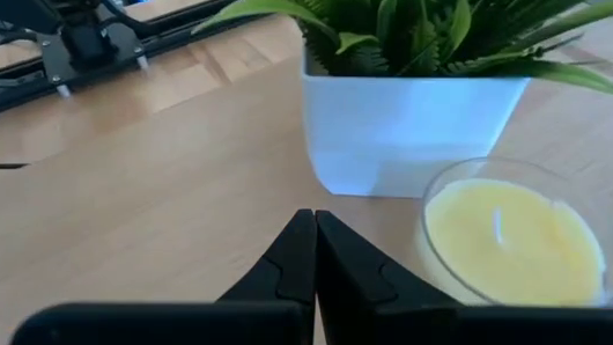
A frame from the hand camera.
Question: Please determine how far apart the surface at (449, 186) and the surface at (61, 206) are.
Answer: Roughly 6.9 inches.

Question: Please determine how far apart the surface at (522, 265) and the surface at (20, 137) are.
Answer: Roughly 19.7 inches.

Question: Please determine how far apart the surface at (592, 271) and the surface at (501, 278) are.
Answer: Roughly 1.3 inches.

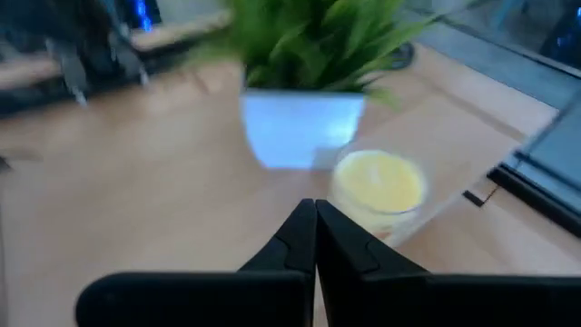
Question: Please determine how far apart the surface at (125, 278) and the surface at (307, 60) are.
Answer: Roughly 4.8 inches.

Question: Please determine how far apart the surface at (95, 162) and the surface at (276, 191) are.
Answer: Roughly 5.3 inches.

Question: Please determine how far apart the surface at (193, 234) and the surface at (479, 98) are.
Answer: Roughly 10.5 inches.

